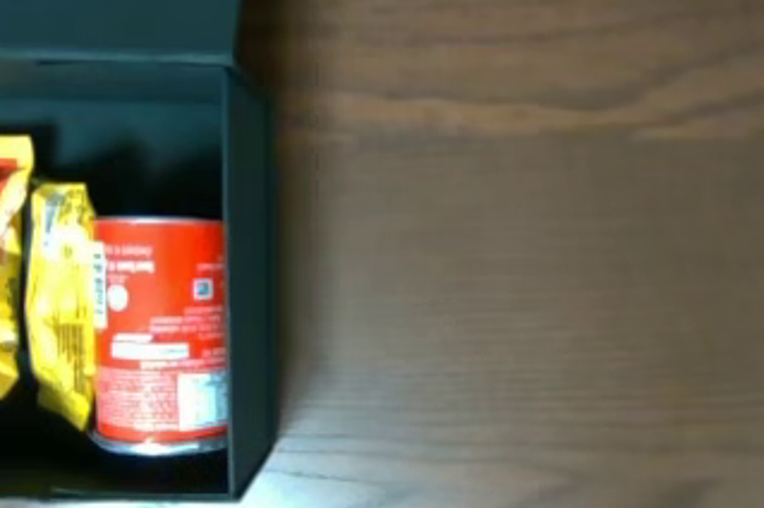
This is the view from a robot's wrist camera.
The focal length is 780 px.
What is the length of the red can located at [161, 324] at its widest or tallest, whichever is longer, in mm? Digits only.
100
